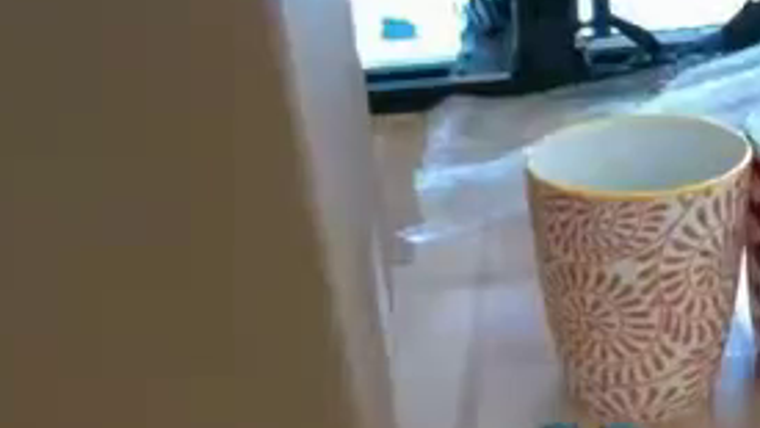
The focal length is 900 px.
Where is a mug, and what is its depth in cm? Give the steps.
Pixel: (614, 236)
Endpoints: (540, 269), (736, 269)
Size in the image = 736 - 540 = 196 px
True size: about 7.3 cm
Distance from the camera = focal length * true size / size in the image = 900 * 7.3 / 196 = 33.5 cm
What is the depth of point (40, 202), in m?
0.207
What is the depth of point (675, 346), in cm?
34.1
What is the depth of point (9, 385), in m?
0.229
